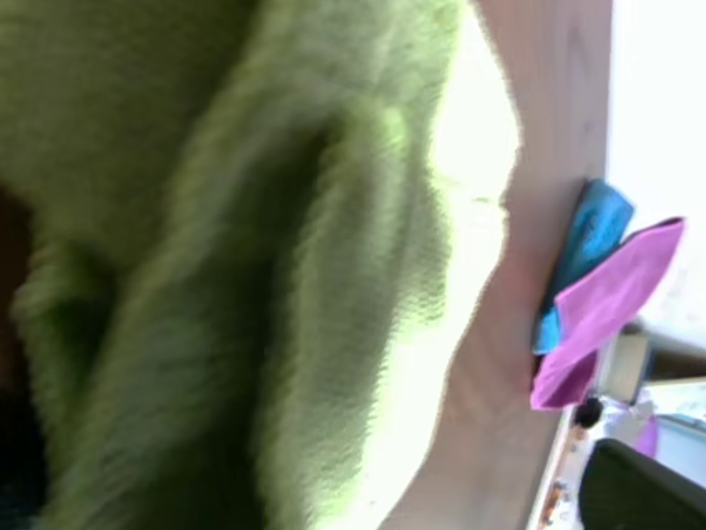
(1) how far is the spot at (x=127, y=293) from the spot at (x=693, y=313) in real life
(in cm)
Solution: That's roughly 129.0 cm.
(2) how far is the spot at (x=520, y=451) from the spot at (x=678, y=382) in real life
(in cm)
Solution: That's roughly 100.7 cm.
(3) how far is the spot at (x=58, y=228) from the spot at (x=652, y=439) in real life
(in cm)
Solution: That's roughly 190.2 cm.
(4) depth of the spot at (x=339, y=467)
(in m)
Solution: The camera is 0.086 m from the spot at (x=339, y=467).
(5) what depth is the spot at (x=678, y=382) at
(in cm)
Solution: It's 142.3 cm away.
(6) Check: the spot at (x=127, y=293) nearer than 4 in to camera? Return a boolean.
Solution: true
